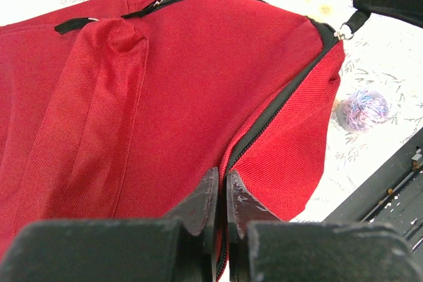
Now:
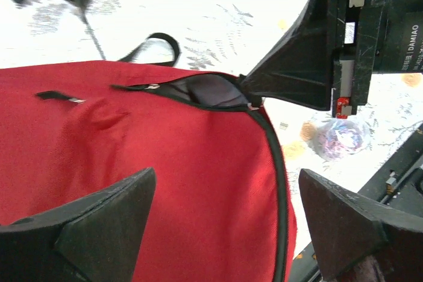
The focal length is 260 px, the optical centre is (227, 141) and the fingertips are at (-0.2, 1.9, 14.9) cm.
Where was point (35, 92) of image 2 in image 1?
[55, 26]
